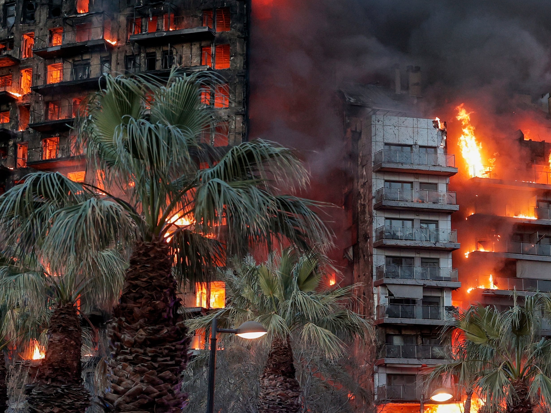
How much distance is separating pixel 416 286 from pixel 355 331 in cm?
3824

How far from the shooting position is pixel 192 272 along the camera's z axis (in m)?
19.6

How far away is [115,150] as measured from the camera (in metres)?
18.0

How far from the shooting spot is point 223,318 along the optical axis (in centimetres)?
4393

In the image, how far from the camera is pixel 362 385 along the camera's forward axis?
201 ft

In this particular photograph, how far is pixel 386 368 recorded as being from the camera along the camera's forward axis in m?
72.0

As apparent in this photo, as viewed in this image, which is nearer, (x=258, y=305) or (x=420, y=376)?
(x=258, y=305)

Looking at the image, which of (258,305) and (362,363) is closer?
(258,305)

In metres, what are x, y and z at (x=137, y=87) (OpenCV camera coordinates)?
(-2.46, -2.14, 18.29)

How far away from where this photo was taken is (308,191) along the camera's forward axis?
79.5 metres

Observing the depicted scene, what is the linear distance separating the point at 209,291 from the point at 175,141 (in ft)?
16.3

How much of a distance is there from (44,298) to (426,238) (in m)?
52.0

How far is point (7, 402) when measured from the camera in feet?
102

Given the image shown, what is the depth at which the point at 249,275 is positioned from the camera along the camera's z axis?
1417 inches

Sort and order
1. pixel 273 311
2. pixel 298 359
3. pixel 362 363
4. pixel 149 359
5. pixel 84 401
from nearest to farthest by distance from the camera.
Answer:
pixel 149 359 < pixel 84 401 < pixel 273 311 < pixel 298 359 < pixel 362 363

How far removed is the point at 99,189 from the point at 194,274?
2.74 m

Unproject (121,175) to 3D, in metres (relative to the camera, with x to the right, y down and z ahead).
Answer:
(-2.75, -0.55, 18.30)

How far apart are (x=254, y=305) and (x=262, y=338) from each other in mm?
5668

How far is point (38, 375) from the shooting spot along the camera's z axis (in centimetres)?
2615

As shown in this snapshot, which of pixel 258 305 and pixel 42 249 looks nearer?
pixel 42 249

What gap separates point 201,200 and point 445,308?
5865 cm

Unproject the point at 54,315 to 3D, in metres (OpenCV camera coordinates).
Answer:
(-5.55, 2.75, 25.92)

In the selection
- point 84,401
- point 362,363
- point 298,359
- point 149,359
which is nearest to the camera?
point 149,359
